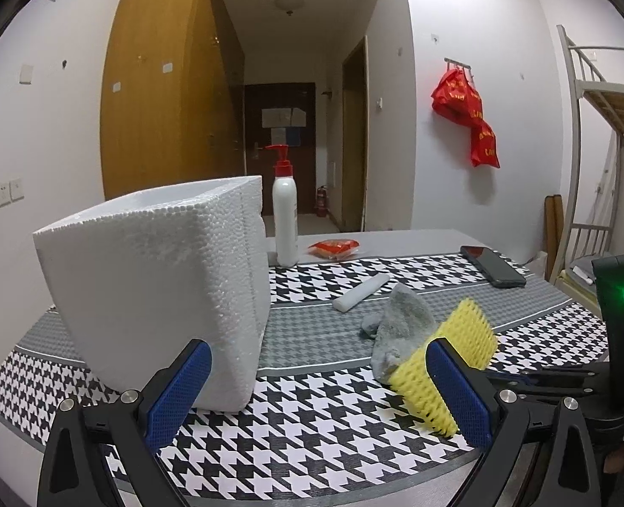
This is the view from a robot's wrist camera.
**Question:** What's nearer the camera in this picture, the crumpled grey sock near (401, 330) or the surface at (476, 116)?
**Answer:** the crumpled grey sock near (401, 330)

**Question:** I need to know: is the white foam box near (159, 291) over 0.059 m from the camera? Reply YES or NO.
**Answer:** YES

**Question:** What's the range from the camera to the surface at (316, 86)?
**Answer:** about 3.370 m

**Question:** Depth of the surface at (508, 246) from the viewer?
**Answer:** about 1.586 m

